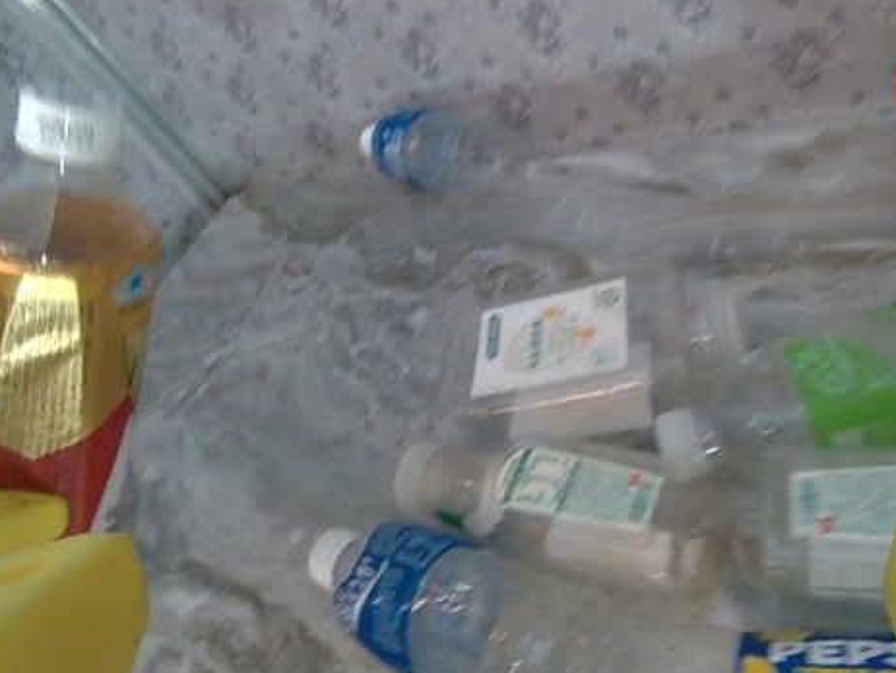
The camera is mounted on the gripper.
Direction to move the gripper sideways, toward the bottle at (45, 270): left.
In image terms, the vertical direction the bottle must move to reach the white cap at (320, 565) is down.
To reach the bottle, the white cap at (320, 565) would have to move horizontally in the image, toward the left.
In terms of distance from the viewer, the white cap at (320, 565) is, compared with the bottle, farther.
